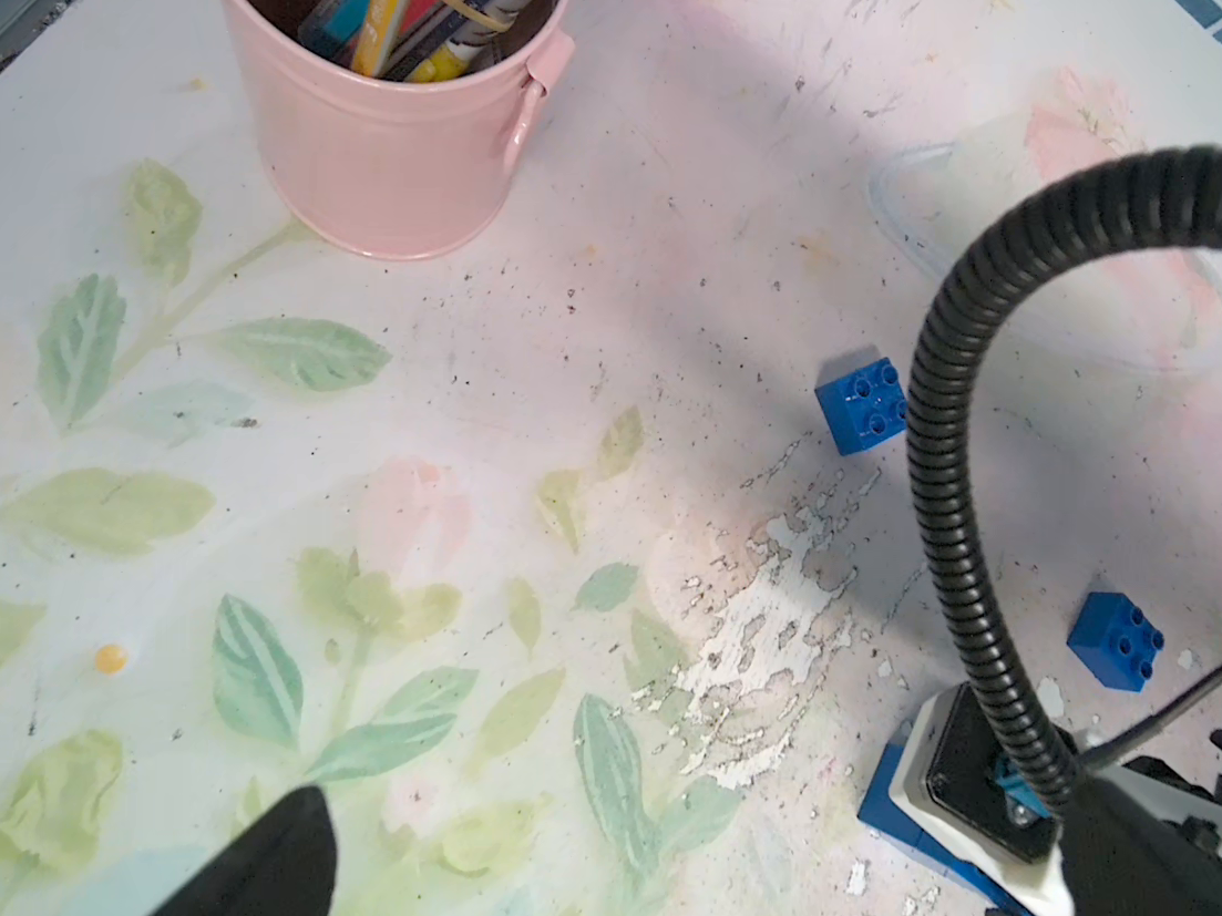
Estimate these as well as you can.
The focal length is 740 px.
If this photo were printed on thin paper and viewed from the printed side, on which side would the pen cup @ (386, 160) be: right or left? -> left
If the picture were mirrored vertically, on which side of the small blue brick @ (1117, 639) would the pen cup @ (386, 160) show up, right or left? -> left
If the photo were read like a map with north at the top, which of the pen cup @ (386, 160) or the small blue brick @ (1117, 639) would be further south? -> the small blue brick
